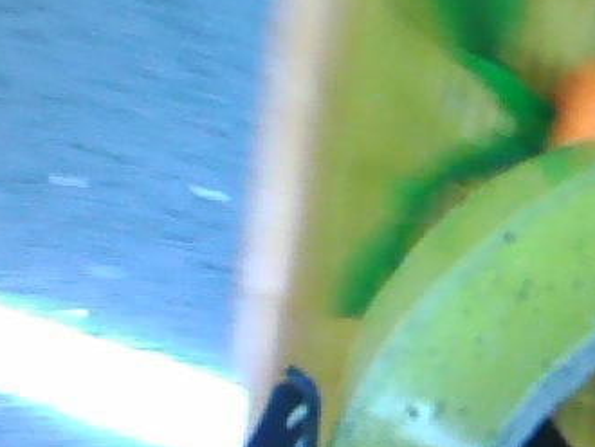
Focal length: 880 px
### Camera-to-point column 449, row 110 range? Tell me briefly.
9.1 in or so.

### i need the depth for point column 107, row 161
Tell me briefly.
Roughly 9.9 in.

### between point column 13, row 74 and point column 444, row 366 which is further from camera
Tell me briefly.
Point column 13, row 74, I'd say.

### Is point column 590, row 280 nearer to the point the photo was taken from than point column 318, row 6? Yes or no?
yes

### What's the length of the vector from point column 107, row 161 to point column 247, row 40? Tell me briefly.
Just about 2.0 in.

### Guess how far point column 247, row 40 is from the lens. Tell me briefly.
9.6 in from the camera.

